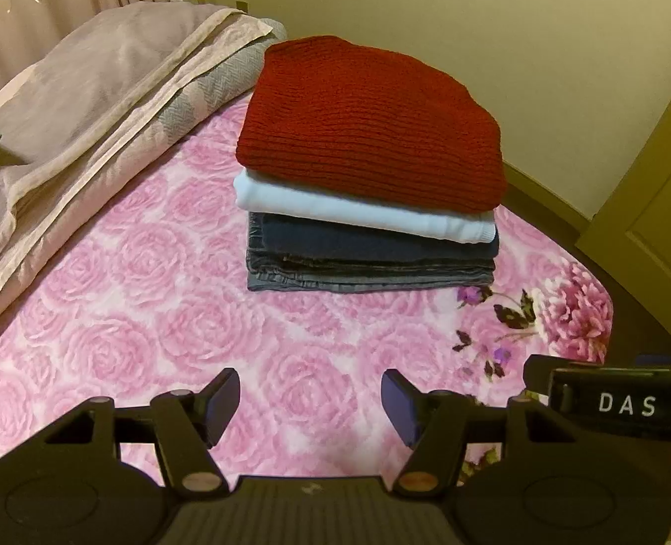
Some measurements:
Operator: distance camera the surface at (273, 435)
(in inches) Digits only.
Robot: 14.7
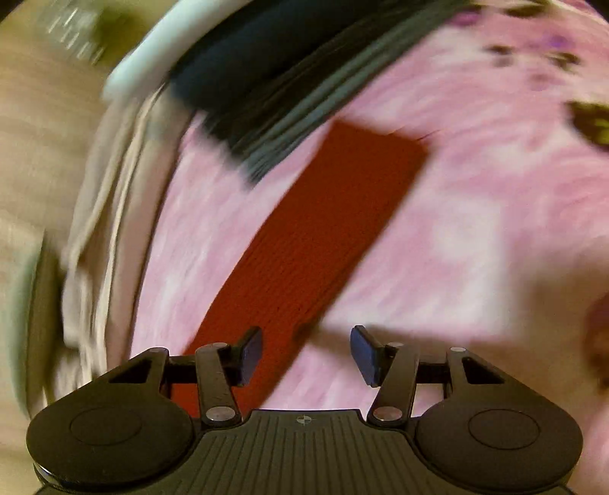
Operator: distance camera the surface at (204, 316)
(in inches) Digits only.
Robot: 11.1
